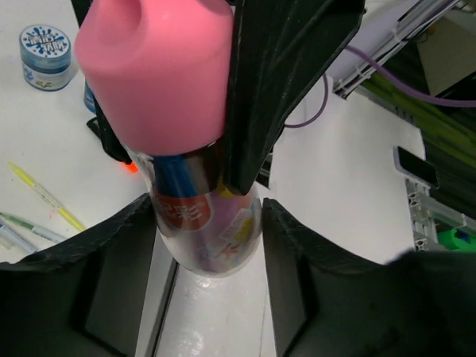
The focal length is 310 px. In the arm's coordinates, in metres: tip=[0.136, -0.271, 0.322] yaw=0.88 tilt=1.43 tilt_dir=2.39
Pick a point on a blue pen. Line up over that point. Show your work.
Blue pen: pixel (5, 230)
Going straight down, the gripper lands at: (208, 204)
Error right in the picture: about -0.143 m
Error up in the picture: about 0.062 m (as if seen from straight overhead; perspective puts the point's pixel below the landing spot)
Picture right, in the arm's axes = (cos(yaw), sin(yaw)) = (cos(0.88), sin(0.88)) = (0.637, 0.771)
Picture up, in the arm's axes = (-sin(yaw), cos(yaw)) = (-0.771, 0.637)
Move = error right * picture right + error up * picture up = -0.143 * (0.637, 0.771) + 0.062 * (-0.771, 0.637) = (-0.139, -0.071) m
New position = tip + move = (0.136, -0.271) + (-0.139, -0.071) = (-0.003, -0.342) m
Length of the move = sqrt((-0.139)^2 + (-0.071)^2) = 0.156 m
Lined up before moving (within 0.02 m)? 0.156 >= 0.02, so no
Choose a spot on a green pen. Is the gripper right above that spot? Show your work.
Green pen: pixel (39, 230)
Going straight down, the gripper lands at: (208, 204)
Error right in the picture: about -0.108 m
Error up in the picture: about 0.068 m (as if seen from straight overhead; perspective puts the point's pixel below the landing spot)
Picture right, in the arm's axes = (cos(yaw), sin(yaw)) = (cos(0.88), sin(0.88)) = (0.637, 0.771)
Picture up, in the arm's axes = (-sin(yaw), cos(yaw)) = (-0.771, 0.637)
Move = error right * picture right + error up * picture up = -0.108 * (0.637, 0.771) + 0.068 * (-0.771, 0.637) = (-0.121, -0.040) m
New position = tip + move = (0.136, -0.271) + (-0.121, -0.040) = (0.015, -0.311) m
Length of the move = sqrt((-0.121)^2 + (-0.040)^2) = 0.127 m
Lined up (within 0.02 m)? 0.127 >= 0.02, so no
